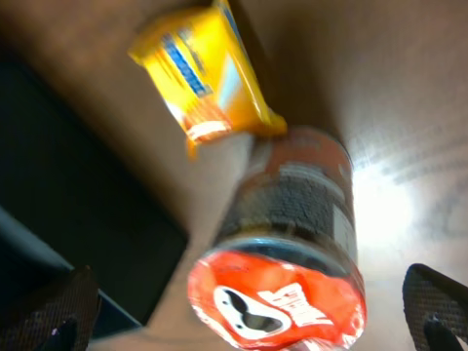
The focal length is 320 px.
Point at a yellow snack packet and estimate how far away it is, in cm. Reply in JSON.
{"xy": [188, 49], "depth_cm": 15.4}
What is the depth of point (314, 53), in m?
0.163
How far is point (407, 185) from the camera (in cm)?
18.9
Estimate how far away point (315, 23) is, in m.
0.156
